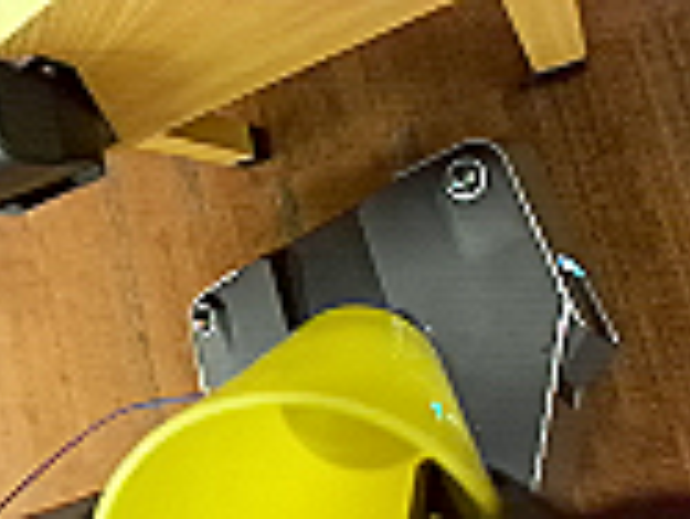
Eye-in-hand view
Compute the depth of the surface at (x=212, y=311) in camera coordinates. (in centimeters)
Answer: Roughly 89.0 cm from the viewpoint.
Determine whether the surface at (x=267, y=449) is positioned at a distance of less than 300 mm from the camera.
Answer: Yes
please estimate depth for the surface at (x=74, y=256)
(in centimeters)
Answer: Estimated at 160.8 cm.
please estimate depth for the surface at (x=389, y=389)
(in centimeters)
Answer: I'd say 12.2 cm.
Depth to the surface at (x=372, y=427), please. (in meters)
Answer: Its depth is about 0.153 m.
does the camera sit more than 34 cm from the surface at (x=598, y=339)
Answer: Yes
